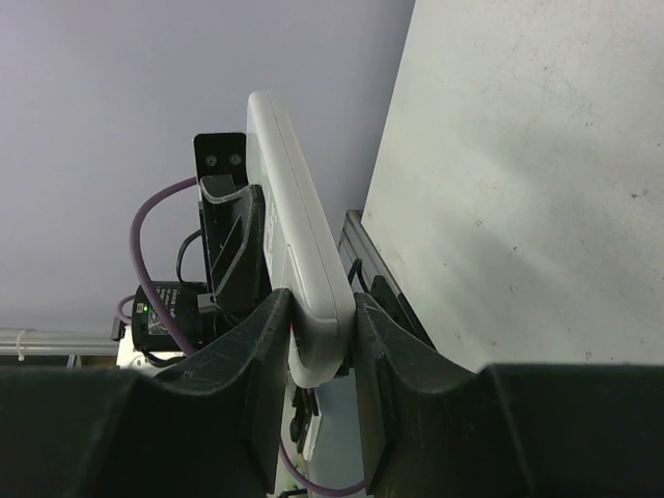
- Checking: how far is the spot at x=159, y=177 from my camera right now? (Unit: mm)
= 629
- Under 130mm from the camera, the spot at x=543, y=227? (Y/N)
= N
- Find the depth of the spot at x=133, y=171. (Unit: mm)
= 616
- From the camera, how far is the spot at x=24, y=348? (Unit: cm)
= 71.8
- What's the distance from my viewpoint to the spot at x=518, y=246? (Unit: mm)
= 313
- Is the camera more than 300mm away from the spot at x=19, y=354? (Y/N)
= Y
